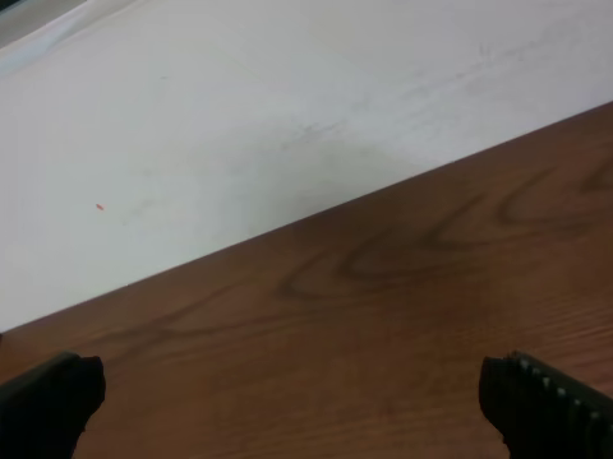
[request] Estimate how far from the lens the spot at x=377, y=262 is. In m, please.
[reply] About 0.539 m.
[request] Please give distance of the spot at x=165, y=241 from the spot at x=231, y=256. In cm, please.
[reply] About 9.9 cm.
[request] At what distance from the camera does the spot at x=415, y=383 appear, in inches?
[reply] About 17.7 in.
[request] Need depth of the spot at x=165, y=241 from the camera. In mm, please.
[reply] About 592 mm.
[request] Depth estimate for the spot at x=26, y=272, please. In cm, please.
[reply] About 58.4 cm.
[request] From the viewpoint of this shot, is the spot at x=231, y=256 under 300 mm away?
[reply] No.
